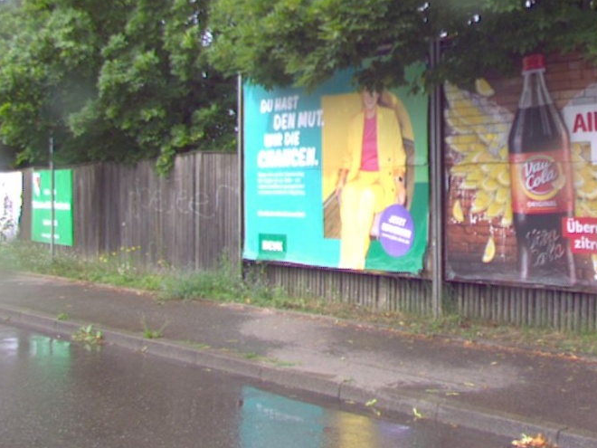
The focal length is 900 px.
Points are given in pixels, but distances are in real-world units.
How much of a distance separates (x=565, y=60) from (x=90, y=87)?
30.3 ft

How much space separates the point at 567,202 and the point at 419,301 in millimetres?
2300

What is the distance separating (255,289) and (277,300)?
70 centimetres

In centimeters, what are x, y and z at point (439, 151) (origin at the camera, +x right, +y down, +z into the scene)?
(154, -77, 971)

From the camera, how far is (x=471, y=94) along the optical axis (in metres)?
9.38

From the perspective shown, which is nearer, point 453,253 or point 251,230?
point 453,253

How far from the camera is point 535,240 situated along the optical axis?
29.0 ft

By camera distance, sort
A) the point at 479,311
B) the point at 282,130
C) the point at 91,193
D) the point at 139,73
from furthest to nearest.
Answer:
1. the point at 91,193
2. the point at 139,73
3. the point at 282,130
4. the point at 479,311

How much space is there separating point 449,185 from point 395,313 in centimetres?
156

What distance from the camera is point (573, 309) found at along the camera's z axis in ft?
28.4

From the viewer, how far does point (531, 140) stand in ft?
29.1

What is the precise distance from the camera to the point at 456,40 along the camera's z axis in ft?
31.1

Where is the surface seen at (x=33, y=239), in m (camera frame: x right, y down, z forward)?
(-4.95, 0.26, 17.71)

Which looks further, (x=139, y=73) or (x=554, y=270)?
(x=139, y=73)

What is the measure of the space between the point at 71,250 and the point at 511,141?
1159 centimetres

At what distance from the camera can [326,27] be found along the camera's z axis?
7704 millimetres

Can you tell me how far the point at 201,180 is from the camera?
45.2 feet

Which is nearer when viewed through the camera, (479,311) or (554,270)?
(554,270)

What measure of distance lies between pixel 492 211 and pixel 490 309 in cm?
105

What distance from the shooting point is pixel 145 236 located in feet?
50.8

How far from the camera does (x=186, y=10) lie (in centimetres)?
1416

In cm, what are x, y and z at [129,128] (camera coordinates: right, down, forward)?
(-265, -150, 1468)

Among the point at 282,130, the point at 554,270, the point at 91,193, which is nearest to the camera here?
the point at 554,270
